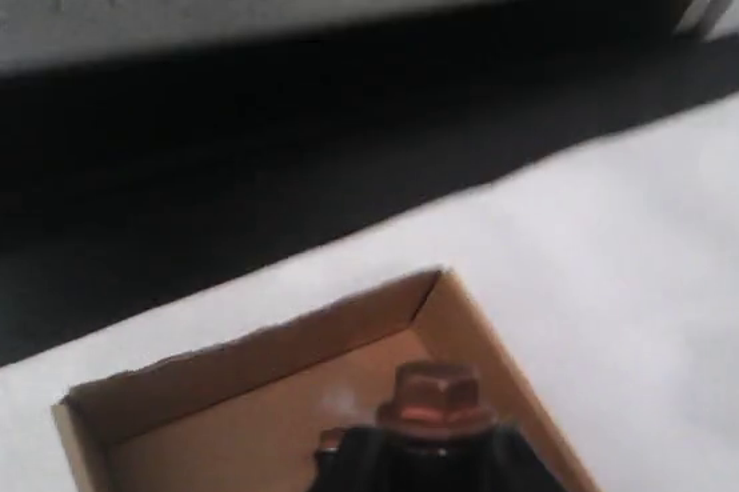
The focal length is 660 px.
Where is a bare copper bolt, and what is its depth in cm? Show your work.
Location: (434, 406)
Edge pixels: (435, 363), (435, 439)
Size in the image = 439 − 363 = 76 px
Physical size ≈ 1.3 cm
Depth = focal length × physical size / size in the image = 660 × 1.3 / 76 = 11.3 cm
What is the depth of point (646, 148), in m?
0.311
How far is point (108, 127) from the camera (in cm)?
26.6
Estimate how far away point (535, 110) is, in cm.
31.2
